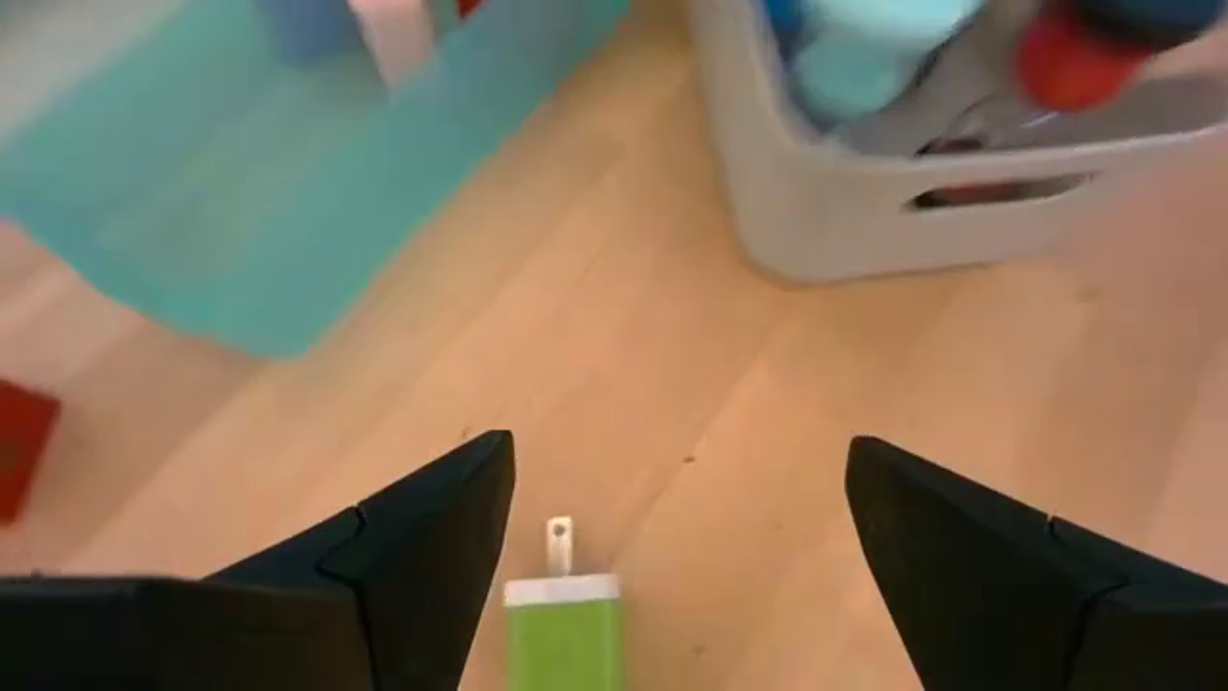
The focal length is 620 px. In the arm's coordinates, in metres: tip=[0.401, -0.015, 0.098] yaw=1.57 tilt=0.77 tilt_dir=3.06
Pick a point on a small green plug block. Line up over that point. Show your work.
Small green plug block: pixel (563, 628)
Going straight down, the gripper lands at: (628, 538)
Gap right in the image ≈ -0.020 m
Gap up in the image ≈ -0.027 m
Image right, in the arm's axes = (cos(yaw), sin(yaw)) = (cos(1.57), sin(1.57)) = (0.001, 1.000)
Image up, in the arm's axes = (-sin(yaw), cos(yaw)) = (-1.000, 0.001)
Move = gap right × image right + gap up × image up = -0.020 × (0.001, 1.000) + (-0.027) × (-1.000, 0.001) = (0.027, -0.020) m
Goal = tip + move = (0.401, -0.015) + (0.027, -0.020) = (0.428, -0.035) m
Length of the move = √(0.027² + (-0.020)²) = 0.034 m
Already lined up (within 0.02 m)? 0.034 ≥ 0.02, so no
